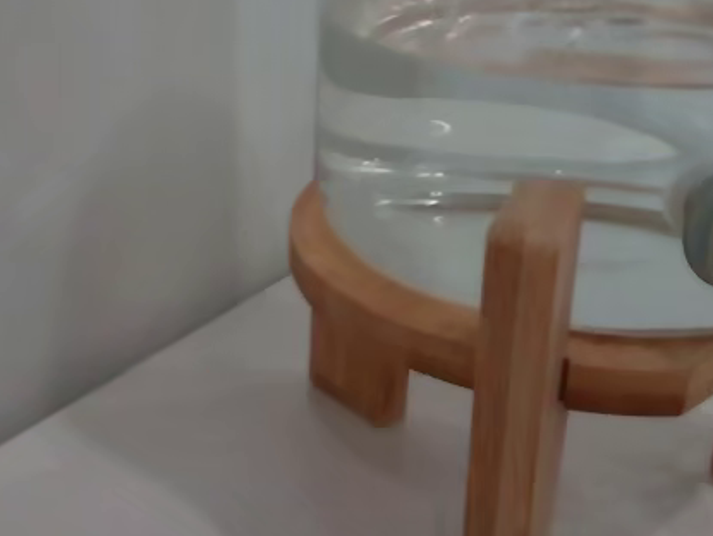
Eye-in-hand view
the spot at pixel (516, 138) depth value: 23 centimeters
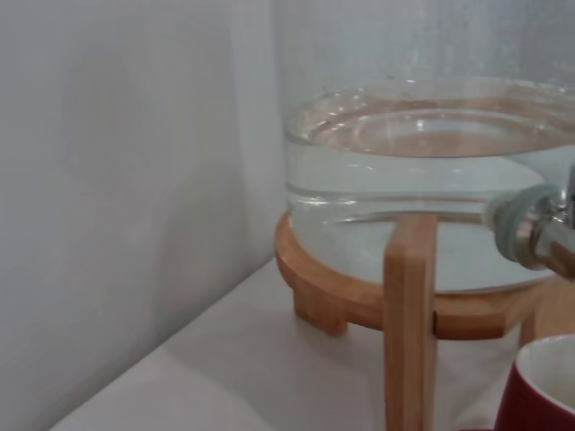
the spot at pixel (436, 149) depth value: 21 centimeters
